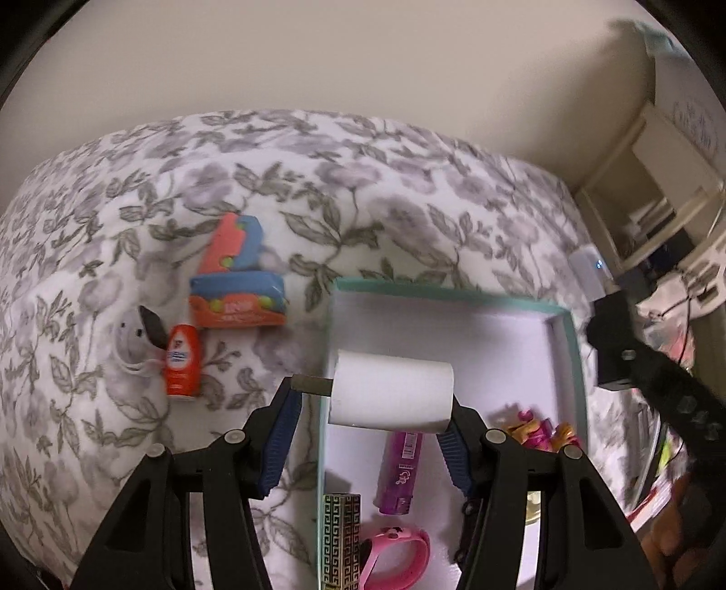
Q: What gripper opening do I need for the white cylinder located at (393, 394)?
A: 2.6 cm.
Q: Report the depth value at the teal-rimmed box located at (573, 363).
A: 20.9 cm.
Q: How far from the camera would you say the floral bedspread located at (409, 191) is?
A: 28.3 cm.
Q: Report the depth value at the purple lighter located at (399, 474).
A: 16.1 cm.
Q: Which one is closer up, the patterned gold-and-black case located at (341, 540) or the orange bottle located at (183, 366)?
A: The patterned gold-and-black case.
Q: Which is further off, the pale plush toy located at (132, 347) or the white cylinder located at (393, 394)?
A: The pale plush toy.
